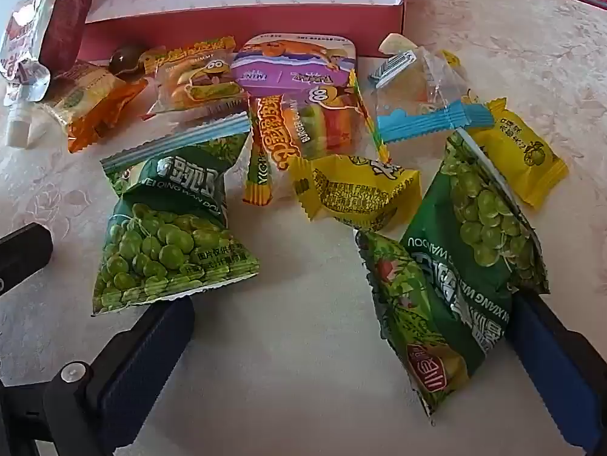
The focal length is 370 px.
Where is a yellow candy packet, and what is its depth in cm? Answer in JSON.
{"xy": [364, 192], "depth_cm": 11.0}
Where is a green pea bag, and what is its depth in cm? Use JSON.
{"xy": [168, 244], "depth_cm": 9.3}
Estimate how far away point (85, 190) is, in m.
0.137
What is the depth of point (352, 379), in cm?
9.8
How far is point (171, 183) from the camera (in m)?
0.099
